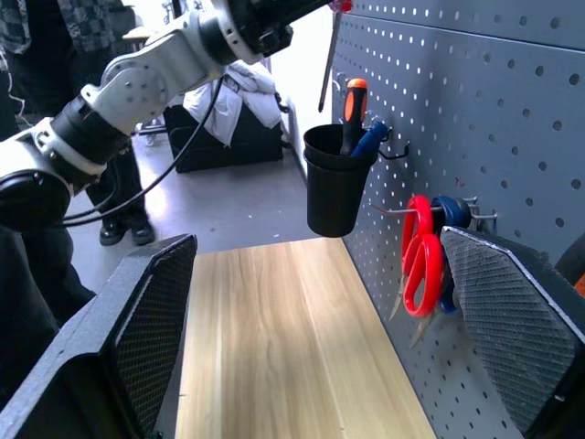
Work out how far the orange-handled screwdriver at pixel 352,101 is from the camera's viewpoint. Report lengths in cm. Number only.
37.2
Work out how far point 341,144 is from the camera's viewpoint. Report lengths in cm. Number only.
40.5
Work out how far point 283,296 is from the camera's viewpoint. Report lengths in cm. Number only.
58.6
Work out how far point 367,148 is from the camera's viewpoint. Report lengths in cm. Number only.
36.9
Work out how far point 240,384 is from the camera's viewpoint. Report lengths in cm. Number only.
45.9
Work out how far point 403,127 is from the camera's viewpoint. Report lengths in cm. Number only.
37.5
Distance from camera to point 421,84: does it exceed 50 centimeters? (yes/no)
No.
what is distance of point 485,121 to the camera
Report lengths in cm. Number only.
25.5
